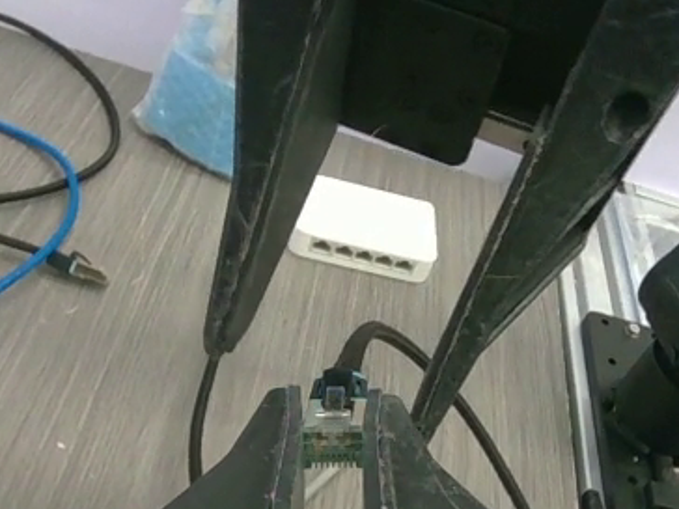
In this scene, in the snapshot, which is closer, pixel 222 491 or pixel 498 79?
pixel 222 491

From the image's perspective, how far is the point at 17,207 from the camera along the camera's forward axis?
0.53 m

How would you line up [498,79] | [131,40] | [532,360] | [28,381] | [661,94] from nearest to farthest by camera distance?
[661,94], [498,79], [28,381], [532,360], [131,40]

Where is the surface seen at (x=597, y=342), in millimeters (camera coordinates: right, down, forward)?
(183, 63, 567)

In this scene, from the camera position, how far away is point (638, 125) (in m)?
0.15

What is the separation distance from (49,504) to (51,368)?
0.09 meters

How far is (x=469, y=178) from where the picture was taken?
0.71 meters

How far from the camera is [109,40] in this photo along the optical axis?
2.360 ft

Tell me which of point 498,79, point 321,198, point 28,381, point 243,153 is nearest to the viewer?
point 243,153

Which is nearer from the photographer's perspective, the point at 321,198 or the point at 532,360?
the point at 532,360

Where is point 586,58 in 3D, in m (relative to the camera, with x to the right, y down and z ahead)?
(0.045, -0.035, 0.149)

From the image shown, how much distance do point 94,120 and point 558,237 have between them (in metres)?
0.53

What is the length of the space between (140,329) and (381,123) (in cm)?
30.5

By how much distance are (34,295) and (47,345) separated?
0.134 ft

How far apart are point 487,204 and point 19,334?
0.39 m

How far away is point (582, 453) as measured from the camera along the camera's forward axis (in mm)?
497

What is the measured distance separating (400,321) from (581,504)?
6.48 inches

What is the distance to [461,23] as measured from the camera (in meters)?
0.18

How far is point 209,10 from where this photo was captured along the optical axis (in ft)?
1.87

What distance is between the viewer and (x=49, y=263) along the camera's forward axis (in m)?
0.50

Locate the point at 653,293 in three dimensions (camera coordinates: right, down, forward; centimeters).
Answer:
(17.9, 2.3, 45.8)

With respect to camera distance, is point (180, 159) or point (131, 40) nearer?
point (180, 159)

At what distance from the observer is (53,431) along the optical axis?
41.2 centimetres
